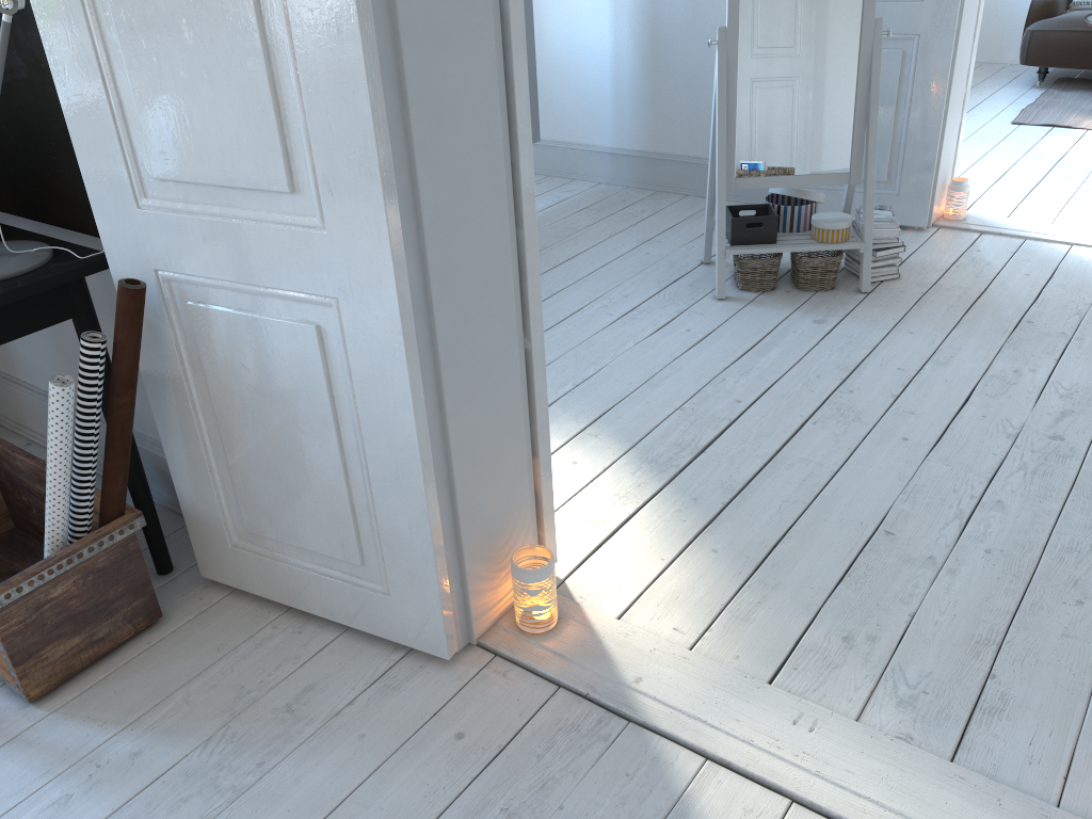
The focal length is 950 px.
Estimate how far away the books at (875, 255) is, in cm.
354.2
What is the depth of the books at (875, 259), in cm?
354.5
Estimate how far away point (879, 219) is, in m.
3.466
